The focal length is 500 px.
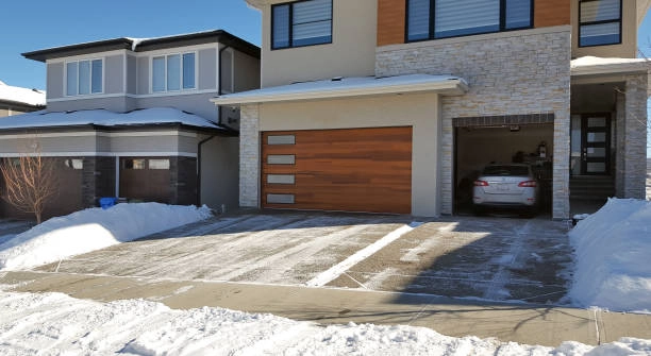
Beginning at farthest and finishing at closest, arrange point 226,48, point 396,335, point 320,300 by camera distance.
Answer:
1. point 226,48
2. point 320,300
3. point 396,335

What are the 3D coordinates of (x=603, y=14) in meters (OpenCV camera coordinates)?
(7.83, -4.61, 13.96)

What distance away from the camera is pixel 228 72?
1727cm

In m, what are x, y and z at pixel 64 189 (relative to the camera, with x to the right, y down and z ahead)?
(-8.60, 0.39, 16.33)

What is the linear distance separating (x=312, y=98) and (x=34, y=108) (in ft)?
57.9

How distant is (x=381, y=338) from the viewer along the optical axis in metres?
4.36

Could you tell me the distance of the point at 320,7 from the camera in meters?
14.7

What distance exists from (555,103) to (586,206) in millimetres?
3855

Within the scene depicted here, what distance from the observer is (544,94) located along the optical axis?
38.4 feet

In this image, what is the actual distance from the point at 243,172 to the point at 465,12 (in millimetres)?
7647

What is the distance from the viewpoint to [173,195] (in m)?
15.2

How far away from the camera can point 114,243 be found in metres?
10.4

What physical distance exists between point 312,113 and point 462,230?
5.66 m

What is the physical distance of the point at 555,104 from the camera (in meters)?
11.6

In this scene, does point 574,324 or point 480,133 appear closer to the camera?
point 574,324

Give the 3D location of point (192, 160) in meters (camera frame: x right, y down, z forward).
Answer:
(-4.26, -0.54, 15.82)

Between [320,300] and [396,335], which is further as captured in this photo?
[320,300]

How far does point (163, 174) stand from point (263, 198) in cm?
336

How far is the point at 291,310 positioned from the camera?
5426 millimetres

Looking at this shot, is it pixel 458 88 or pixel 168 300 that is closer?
pixel 168 300

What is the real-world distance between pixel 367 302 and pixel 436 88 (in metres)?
7.09

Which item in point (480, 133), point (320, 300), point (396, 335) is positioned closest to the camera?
point (396, 335)

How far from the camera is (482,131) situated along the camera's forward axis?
2131cm
